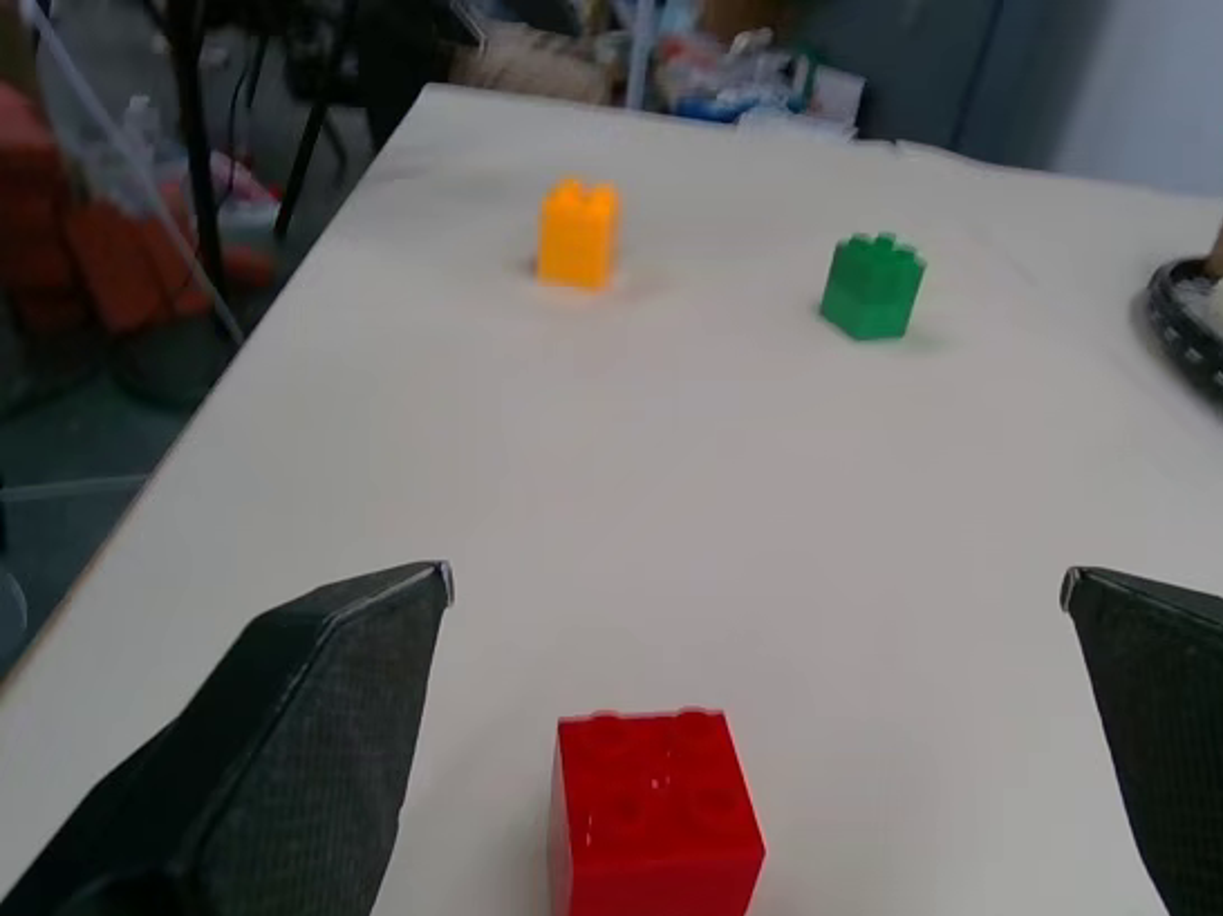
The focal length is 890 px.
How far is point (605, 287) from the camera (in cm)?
40.6
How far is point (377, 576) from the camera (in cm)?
9.0
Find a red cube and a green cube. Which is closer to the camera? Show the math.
Red cube: pixel (655, 838), depth ≈ 13.5 cm
Green cube: pixel (874, 281), depth ≈ 38.7 cm
Compare the depths: 13.5 < 38.7
Closer: red cube
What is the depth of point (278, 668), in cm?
6.7
